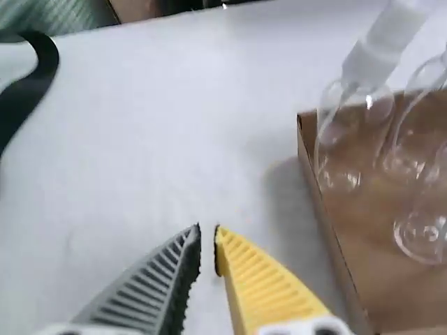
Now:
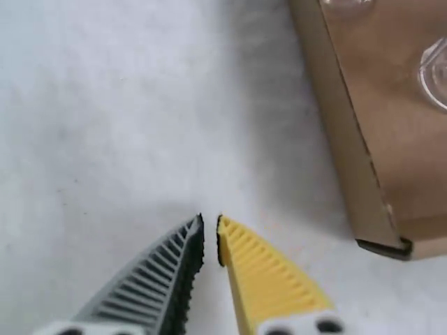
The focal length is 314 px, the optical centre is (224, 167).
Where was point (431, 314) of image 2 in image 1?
out of view
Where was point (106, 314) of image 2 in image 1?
on the gripper
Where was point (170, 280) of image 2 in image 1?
on the gripper
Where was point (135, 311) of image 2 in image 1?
on the gripper
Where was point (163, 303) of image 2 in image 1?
on the gripper
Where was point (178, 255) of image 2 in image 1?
on the gripper
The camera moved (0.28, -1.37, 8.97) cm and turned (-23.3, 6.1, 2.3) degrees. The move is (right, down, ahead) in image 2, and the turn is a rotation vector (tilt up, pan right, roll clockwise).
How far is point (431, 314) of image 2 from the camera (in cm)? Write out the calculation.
In image 1: out of view, so can't triangulate
Depth ≈ 14.5 cm
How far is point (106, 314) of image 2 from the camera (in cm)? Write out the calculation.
In image 1: it moves with the camera, so can't triangulate
Depth ≈ 8.5 cm
